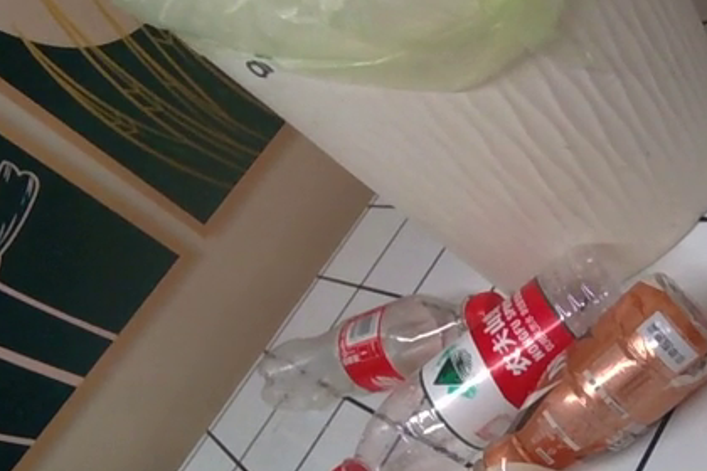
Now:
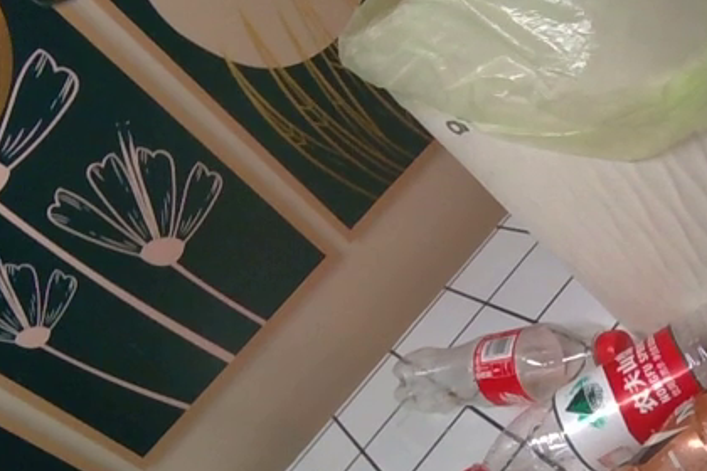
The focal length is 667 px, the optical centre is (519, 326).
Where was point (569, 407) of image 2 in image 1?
[437, 380]
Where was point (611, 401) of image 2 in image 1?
[481, 366]
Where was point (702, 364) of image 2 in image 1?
[574, 313]
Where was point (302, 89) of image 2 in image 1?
[124, 71]
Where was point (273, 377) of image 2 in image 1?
[134, 396]
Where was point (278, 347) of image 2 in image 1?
[135, 362]
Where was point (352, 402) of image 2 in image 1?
[227, 412]
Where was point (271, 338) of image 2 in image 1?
[126, 354]
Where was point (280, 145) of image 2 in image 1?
[106, 135]
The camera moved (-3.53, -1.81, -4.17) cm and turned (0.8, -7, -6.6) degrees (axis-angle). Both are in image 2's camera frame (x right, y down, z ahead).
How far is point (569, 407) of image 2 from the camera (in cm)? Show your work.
Same point in image 1: (437, 380)
Lens distortion: small
Corrected for the turn = (437, 380) rotated by (-0.8, 7, 6.6) degrees = (513, 384)
Disparity in x = 513 − 569 = -56 px
Pixels from centre = 513 − 519 = -6 px
Depth = (focal length × move right − pixels from centre × move ahead) ÷ disparity = (667 × (-3.53) − (-6) × (-4.17)) ÷ (-56) = (-2354.51 − 25.02) ÷ (-56) = -2379.53 ÷ (-56) = 42.5 cm
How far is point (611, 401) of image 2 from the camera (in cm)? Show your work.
Same point in image 1: (481, 366)
Lens distortion: small
Corrected for the turn = (481, 366) rotated by (-0.8, 7, 6.6) degrees = (558, 375)
Disparity in x = 558 − 611 = -53 px
Pixels from centre = 558 − 519 = 39 px
Depth = (focal length × move right − pixels from centre × move ahead) ÷ disparity = (667 × (-3.53) − 39 × (-4.17)) ÷ (-53) = (-2354.51 − (-162.63)) ÷ (-53) = -2191.88 ÷ (-53) = 41.4 cm
